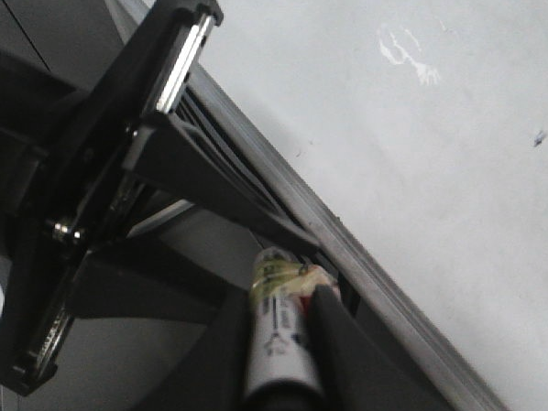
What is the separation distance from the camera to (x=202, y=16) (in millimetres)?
174

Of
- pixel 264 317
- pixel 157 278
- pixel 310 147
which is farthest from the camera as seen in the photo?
pixel 310 147

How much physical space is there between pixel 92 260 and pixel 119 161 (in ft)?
0.12

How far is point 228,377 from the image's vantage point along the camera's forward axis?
74 millimetres

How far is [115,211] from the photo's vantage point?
16.2 cm

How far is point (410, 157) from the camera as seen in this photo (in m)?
0.23

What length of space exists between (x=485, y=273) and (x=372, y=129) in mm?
93

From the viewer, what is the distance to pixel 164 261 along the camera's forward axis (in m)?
0.16

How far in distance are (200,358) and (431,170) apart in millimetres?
175

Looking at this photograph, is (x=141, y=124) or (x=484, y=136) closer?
(x=141, y=124)

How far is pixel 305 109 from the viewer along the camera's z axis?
277 millimetres

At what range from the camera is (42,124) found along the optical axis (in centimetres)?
14.4

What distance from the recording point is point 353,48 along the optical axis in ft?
0.82

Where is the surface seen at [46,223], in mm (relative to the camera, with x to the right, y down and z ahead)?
(-77, 6, 154)

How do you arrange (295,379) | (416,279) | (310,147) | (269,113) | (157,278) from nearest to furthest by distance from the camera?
(295,379) < (157,278) < (416,279) < (310,147) < (269,113)

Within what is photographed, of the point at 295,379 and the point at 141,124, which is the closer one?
the point at 295,379

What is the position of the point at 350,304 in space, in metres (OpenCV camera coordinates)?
(0.043, 0.056, 0.254)

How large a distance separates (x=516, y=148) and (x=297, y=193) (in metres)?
0.13

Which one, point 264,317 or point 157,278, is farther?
point 157,278

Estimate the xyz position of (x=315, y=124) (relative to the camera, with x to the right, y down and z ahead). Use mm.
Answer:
(25, -50, 272)

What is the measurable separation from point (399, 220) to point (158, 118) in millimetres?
138

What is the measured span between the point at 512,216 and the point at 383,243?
2.59 inches

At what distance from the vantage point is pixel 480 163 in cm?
20.6
